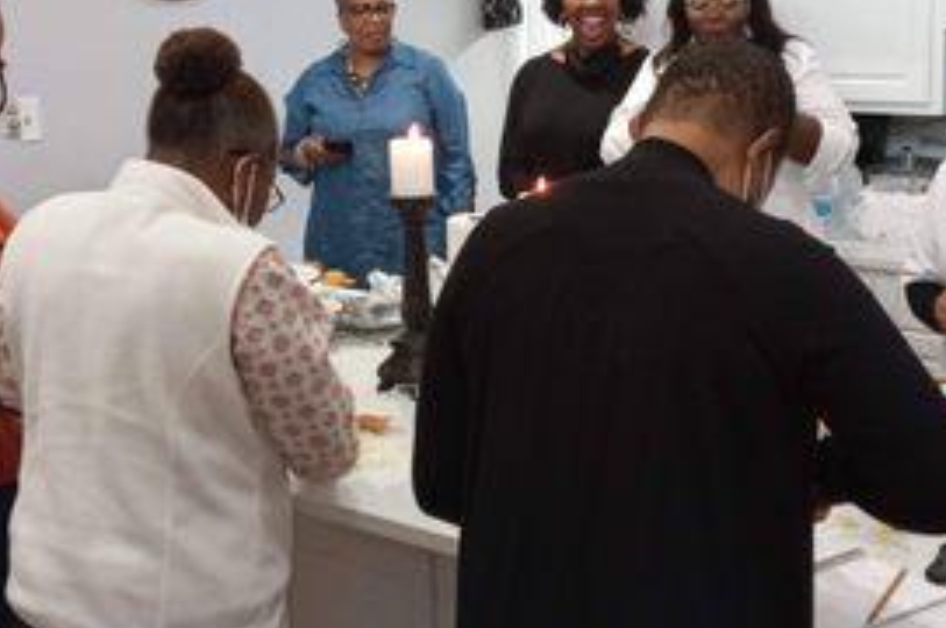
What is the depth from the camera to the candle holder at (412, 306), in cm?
230.8
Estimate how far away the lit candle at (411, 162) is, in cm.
223.6
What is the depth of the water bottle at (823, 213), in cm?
384.0
